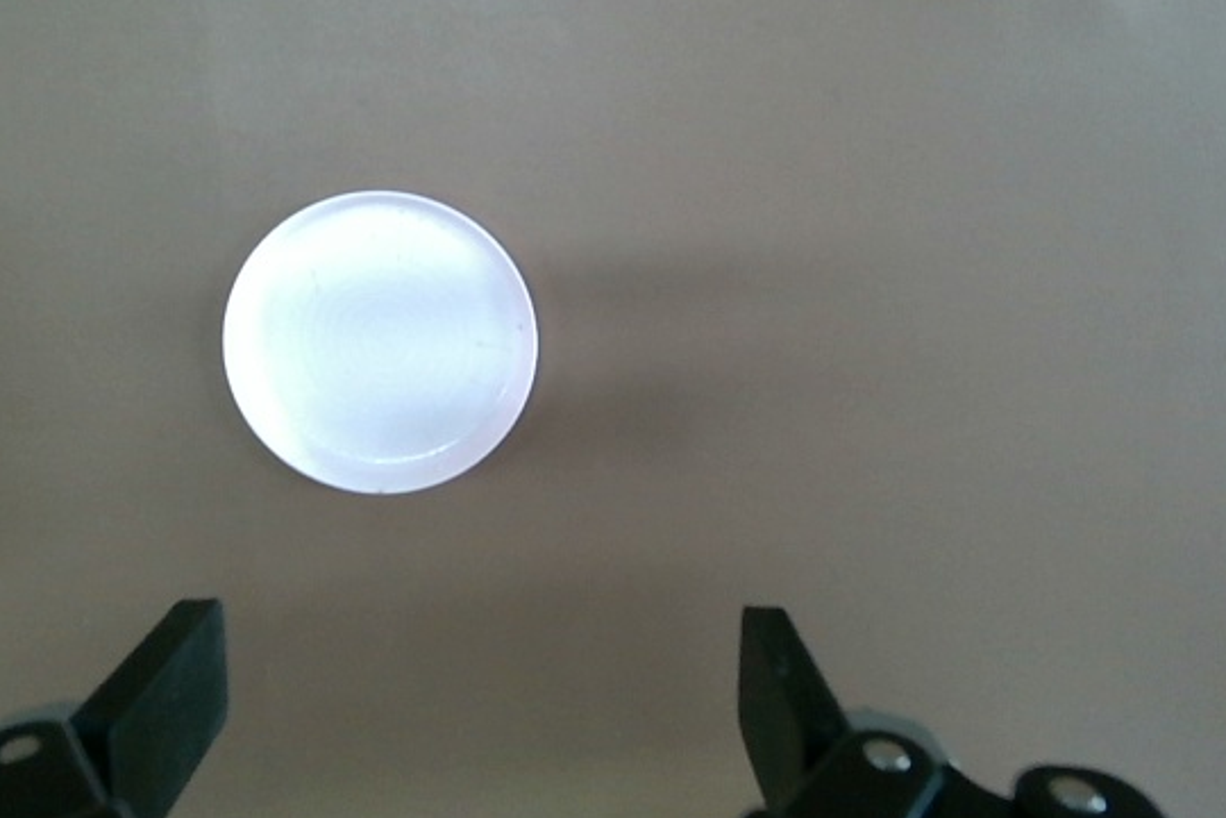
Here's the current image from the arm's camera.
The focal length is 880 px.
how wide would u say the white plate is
186 millimetres.
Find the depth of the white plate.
536 millimetres.
